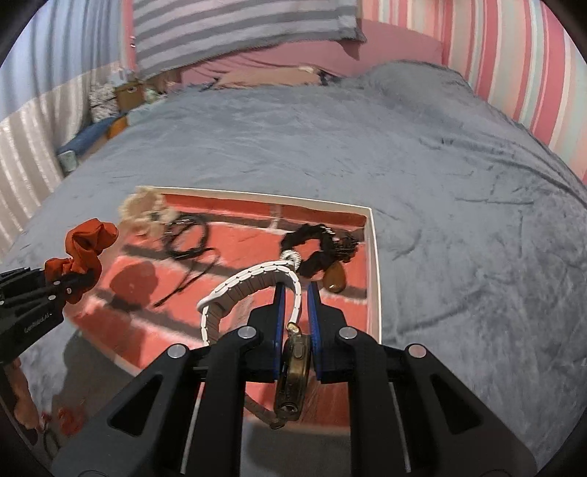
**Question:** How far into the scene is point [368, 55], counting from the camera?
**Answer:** 1145 mm

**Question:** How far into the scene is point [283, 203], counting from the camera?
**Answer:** 286 mm

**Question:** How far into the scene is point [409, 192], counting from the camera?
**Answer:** 347 mm

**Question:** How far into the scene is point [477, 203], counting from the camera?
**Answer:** 302 mm

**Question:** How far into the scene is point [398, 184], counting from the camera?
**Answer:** 363 mm

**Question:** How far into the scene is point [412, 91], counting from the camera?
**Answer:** 721 mm

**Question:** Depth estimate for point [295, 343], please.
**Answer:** 89 mm

